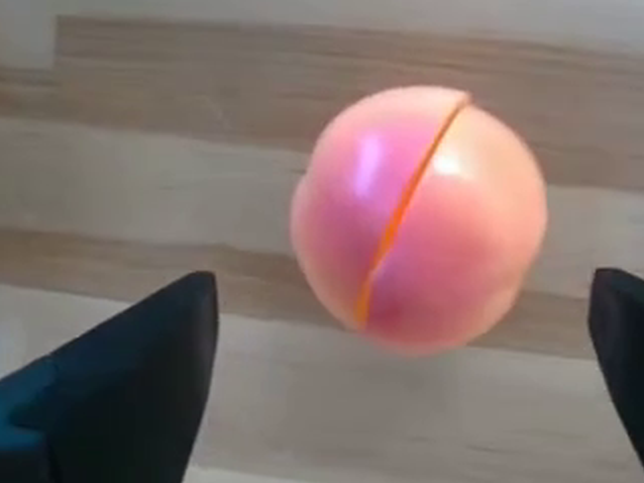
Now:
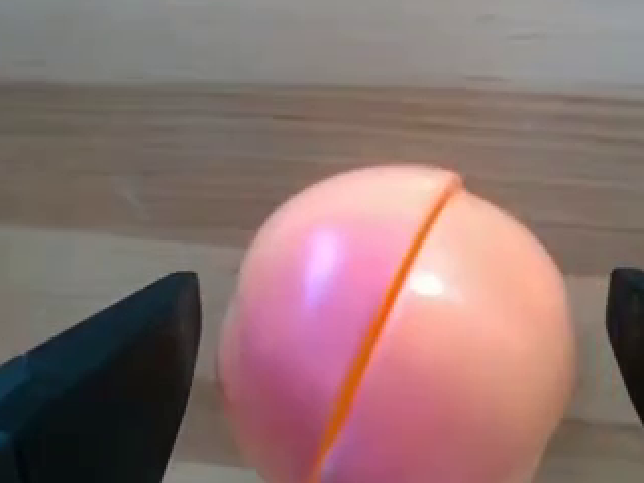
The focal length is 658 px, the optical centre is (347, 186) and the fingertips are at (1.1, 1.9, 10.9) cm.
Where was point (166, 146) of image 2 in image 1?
[246, 72]
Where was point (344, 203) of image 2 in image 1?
[389, 108]
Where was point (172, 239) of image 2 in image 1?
[249, 144]
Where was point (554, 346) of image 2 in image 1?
[530, 216]
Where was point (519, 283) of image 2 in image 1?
[508, 170]
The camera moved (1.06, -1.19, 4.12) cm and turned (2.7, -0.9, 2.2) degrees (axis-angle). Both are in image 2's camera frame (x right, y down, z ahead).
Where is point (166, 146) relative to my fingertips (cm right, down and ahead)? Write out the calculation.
Match in image 1: (246, 72)
Lens distortion: small
Without the rotation = (246, 72) rotated by (-2.7, 0.9, -2.2) degrees = (254, 108)
Shift in x = 254 - 166 = 88 px
Pixels from centre = 254 - 347 = -93 px
Depth = (focal length × move right - pixels from centre × move ahead) / shift = (658 × 1.06 - (-93) × 4.12) / 88 = (697.48 - (-383.16)) / 88 = 1080.64 / 88 = 12.3 cm
Right of the camera = (x - centre x) × depth / focal length = (166 - 347) × 12.3 / 658 = -3.4 cm
Down from the camera = (y - centre y) × depth / focal length = (146 - 186) × 12.3 / 658 = -0.7 cm
From the fingertips = (right, down, depth) - fingertips = (-3.4, -0.7, 12.3) - (1.1, 1.9, 10.9) = (-4.5, -2.6, 1.4) cm
Between the fingers? no
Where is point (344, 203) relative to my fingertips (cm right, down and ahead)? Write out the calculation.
Match in image 1: (389, 108)
Lens distortion: small
Without the rotation = (389, 108) rotated by (-2.7, 0.9, -2.2) degrees = (397, 137)
Shift in y = 137 - 203 = -66 px
Pixels from centre = 137 - 186 = -49 px
Depth = (focal length × move down - pixels from centre × move ahead) / shift = (658 × (-1.19) - (-49) × 4.12) / (-66) = (-783.02 - (-201.88)) / (-66) = -581.14 / (-66) = 8.8 cm
Right of the camera = (x - centre x) × depth / focal length = (344 - 347) × 8.8 / 658 = 0.0 cm
Down from the camera = (y - centre y) × depth / focal length = (203 - 186) × 8.8 / 658 = 0.2 cm
From the fingertips = (right, down, depth) - fingertips = (0.0, 0.2, 8.8) - (1.1, 1.9, 10.9) = (-1.1, -1.7, -2.1) cm
Between the fingers? no
